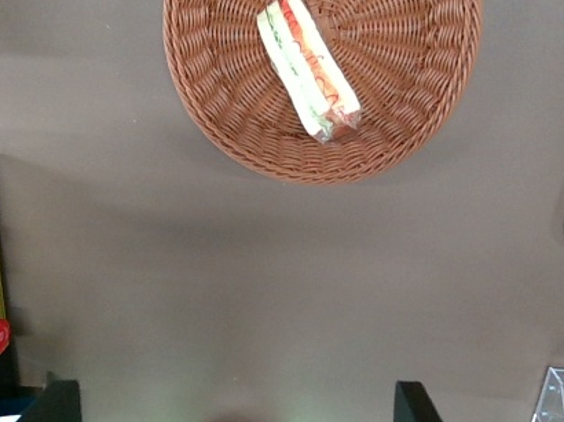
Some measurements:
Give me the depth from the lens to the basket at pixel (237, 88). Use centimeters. 56.2
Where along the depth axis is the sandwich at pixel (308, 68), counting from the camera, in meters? 0.474
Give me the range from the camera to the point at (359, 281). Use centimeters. 64.2
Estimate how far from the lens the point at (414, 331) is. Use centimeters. 66.3
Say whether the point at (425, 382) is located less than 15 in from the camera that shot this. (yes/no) no
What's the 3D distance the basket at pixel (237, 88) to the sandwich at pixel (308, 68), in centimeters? 11.3
